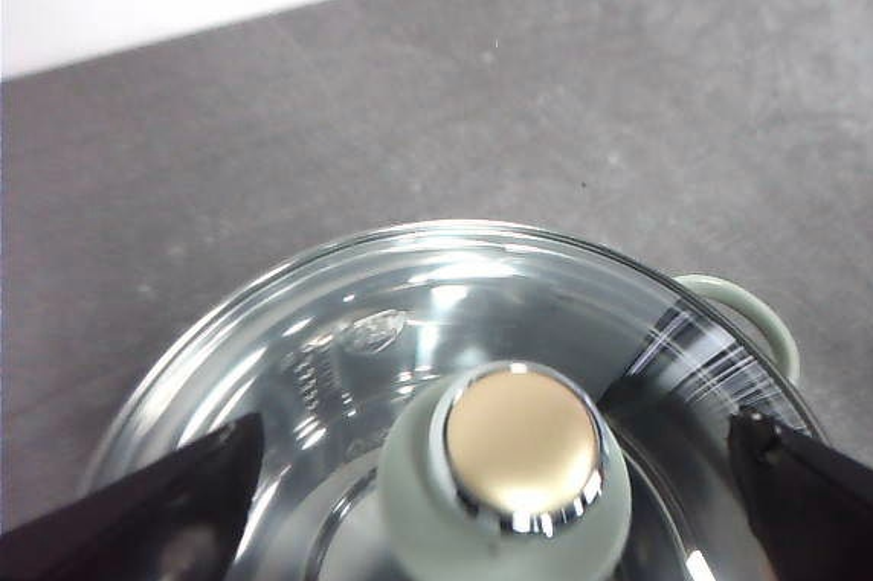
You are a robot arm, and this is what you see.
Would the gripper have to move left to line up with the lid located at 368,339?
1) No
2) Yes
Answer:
2
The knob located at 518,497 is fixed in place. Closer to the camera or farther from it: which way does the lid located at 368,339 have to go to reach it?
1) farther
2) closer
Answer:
2
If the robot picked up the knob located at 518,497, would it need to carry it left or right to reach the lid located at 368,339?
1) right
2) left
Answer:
2
